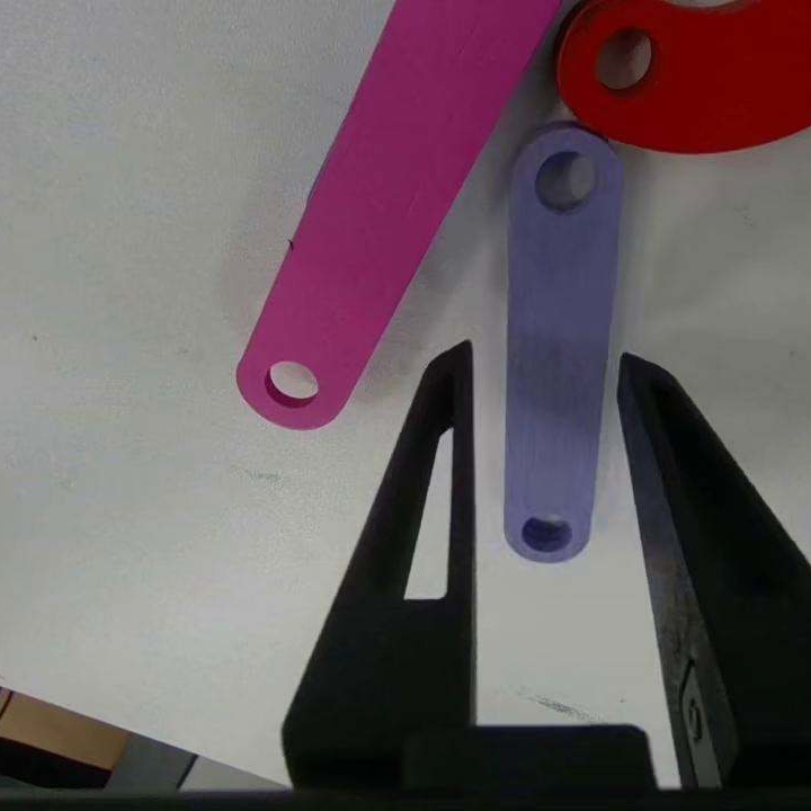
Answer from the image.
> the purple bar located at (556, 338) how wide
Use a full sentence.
The purple bar located at (556, 338) is approximately 2 centimeters in width.
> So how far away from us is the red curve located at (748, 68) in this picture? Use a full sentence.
The estimated depth of the red curve located at (748, 68) from the camera is 10 centimeters.
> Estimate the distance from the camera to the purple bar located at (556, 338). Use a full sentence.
The depth at the purple bar located at (556, 338) is 13 centimeters.
